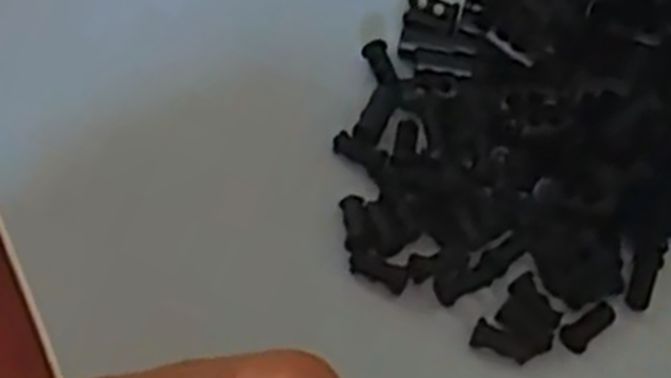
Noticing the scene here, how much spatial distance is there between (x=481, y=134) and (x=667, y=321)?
7.4cm

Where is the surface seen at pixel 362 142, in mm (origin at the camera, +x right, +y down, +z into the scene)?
(8, -14, 318)

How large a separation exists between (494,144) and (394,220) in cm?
3.8

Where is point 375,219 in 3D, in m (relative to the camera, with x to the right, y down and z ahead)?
(0.011, 0.008, 0.305)

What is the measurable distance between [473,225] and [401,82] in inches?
2.16

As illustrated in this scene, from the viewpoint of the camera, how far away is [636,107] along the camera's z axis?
311mm

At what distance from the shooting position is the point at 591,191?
0.994 ft

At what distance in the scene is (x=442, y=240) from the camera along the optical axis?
0.30 metres

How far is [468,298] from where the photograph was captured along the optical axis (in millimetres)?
296

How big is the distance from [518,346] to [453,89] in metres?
0.08

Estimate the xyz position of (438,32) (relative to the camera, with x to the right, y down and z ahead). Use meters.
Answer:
(0.033, -0.050, 0.341)

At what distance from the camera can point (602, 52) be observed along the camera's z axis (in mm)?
331

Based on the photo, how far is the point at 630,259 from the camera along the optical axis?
0.30 m

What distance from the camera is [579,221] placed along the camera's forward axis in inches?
11.96

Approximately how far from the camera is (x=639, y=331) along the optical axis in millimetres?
293

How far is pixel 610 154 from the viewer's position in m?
0.31
